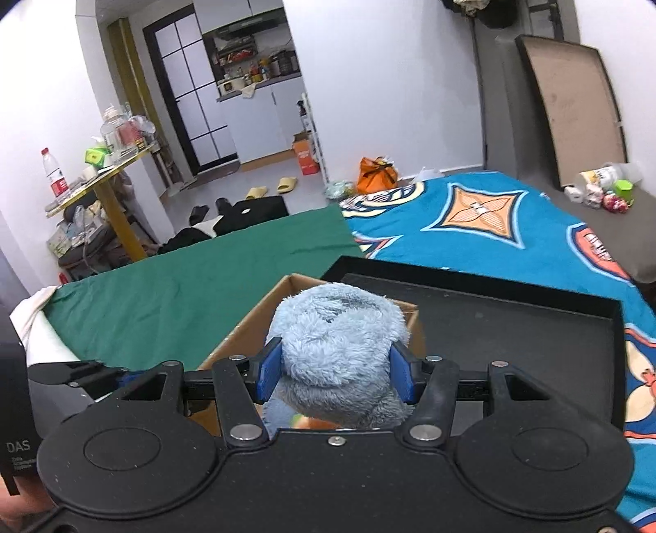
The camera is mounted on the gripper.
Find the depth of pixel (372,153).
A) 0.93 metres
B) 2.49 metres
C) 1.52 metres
C

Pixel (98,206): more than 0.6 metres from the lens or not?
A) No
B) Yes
B

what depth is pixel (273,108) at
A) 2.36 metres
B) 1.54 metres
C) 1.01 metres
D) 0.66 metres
A

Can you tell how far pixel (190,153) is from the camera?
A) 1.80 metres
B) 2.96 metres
B

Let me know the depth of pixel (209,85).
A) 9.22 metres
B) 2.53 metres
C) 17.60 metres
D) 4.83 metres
B

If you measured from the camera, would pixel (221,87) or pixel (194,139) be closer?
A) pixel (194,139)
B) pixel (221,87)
B

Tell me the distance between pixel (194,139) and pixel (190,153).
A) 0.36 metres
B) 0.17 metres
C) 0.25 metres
B

